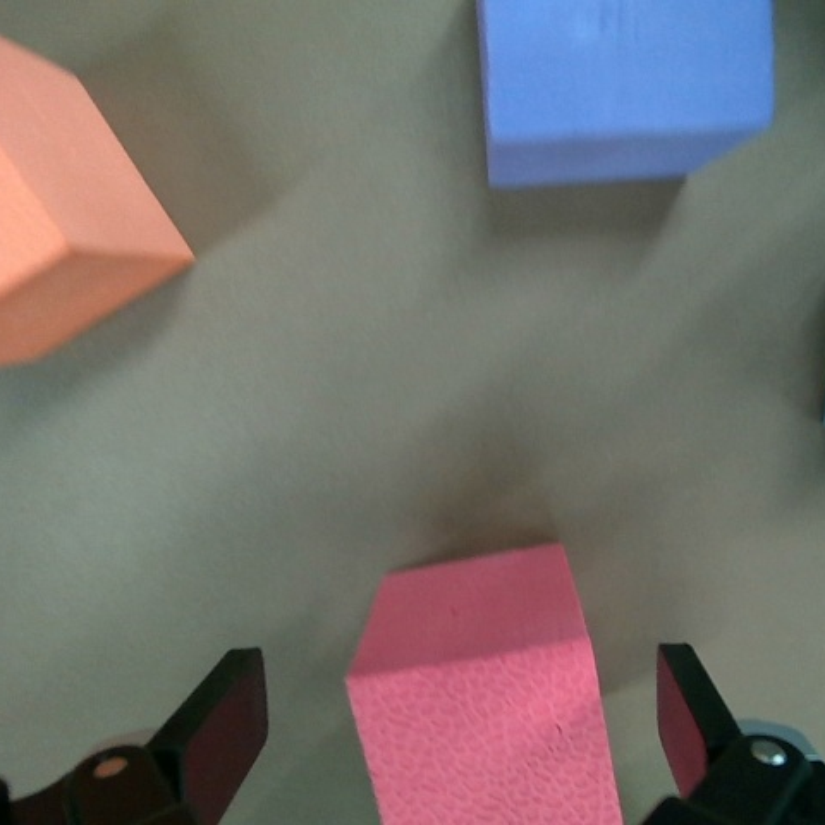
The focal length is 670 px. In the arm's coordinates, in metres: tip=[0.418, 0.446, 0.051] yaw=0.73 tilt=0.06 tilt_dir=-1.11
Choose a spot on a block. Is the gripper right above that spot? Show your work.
Block: pixel (487, 705)
Spot straight below the gripper: (462, 657)
Offset right in the picture: about 0.006 m
Offset up in the picture: about -0.008 m
Picture right, in the arm's axes = (cos(yaw), sin(yaw)) = (cos(0.73), sin(0.73)) = (0.745, 0.667)
Picture up, in the arm's axes = (-sin(yaw), cos(yaw)) = (-0.667, 0.745)
Move = offset right * picture right + offset up * picture up = 0.006 * (0.745, 0.667) + (-0.008) * (-0.667, 0.745) = (0.010, -0.002) m
New position = tip + move = (0.418, 0.446) + (0.010, -0.002) = (0.428, 0.444) m
Length of the move = sqrt(0.010^2 + (-0.002)^2) = 0.010 m
Lined up (within 0.02 m)? 0.010 < 0.02, so yes
